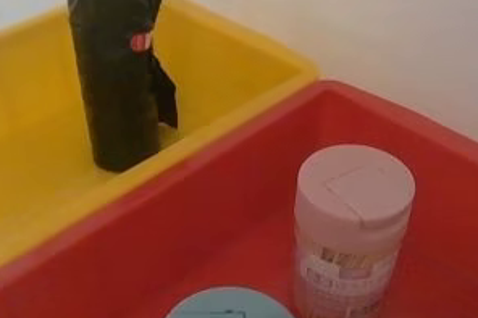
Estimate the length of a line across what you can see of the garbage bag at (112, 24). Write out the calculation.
Actual size ≈ 4.4 cm
Endpoints: (72, 29), (155, 19)
Size in the image = sqrt((155 - 72)^2 + (29 - 19)^2) = 84 px
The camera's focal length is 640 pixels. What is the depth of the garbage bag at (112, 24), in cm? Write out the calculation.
Distance from the camera = focal length * actual size / size in the image = 640 * 4.4 / 84 = 33.5 cm
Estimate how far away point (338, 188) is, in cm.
26.3
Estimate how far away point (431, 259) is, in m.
0.338
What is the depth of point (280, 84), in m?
0.370
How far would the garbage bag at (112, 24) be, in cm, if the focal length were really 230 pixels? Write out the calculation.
Distance from the camera = focal length * actual size / size in the image = 230 * 4.4 / 84 = 12.0 cm
